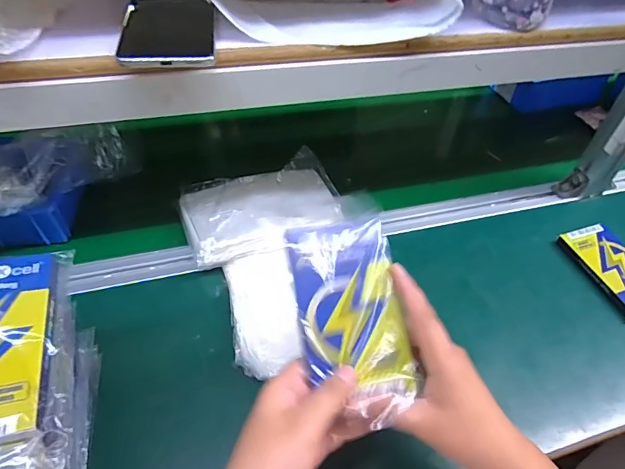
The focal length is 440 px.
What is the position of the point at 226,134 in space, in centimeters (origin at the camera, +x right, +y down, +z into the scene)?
(-19.5, -22.8, 103.0)

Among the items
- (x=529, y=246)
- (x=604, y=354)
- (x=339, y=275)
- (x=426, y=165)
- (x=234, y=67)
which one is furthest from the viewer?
(x=426, y=165)

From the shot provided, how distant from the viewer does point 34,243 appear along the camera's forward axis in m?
0.536

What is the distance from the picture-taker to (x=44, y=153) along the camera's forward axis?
468 mm

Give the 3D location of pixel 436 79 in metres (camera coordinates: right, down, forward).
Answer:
(0.130, -0.162, 0.457)

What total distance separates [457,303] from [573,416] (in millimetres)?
163

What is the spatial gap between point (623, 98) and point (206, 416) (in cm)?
62.5

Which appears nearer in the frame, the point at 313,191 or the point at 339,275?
the point at 339,275

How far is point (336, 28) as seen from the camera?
1.427ft

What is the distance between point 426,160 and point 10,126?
2.847 feet

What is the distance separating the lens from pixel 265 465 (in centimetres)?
25.0

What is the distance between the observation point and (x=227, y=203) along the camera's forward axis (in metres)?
0.534

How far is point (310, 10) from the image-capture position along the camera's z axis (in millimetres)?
464

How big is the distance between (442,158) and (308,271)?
0.819 m

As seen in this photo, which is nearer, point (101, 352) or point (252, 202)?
point (101, 352)

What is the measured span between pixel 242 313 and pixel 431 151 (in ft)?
2.427

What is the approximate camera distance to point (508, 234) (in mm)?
577

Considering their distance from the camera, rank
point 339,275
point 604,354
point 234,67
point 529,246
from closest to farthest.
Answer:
point 339,275 < point 234,67 < point 604,354 < point 529,246

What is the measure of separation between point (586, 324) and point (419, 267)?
203 mm

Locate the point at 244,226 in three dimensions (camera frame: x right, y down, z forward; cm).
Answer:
(-7.8, -0.8, 52.0)

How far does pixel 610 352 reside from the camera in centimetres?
45.9

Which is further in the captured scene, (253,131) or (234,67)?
(253,131)

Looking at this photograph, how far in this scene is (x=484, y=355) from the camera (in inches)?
18.09
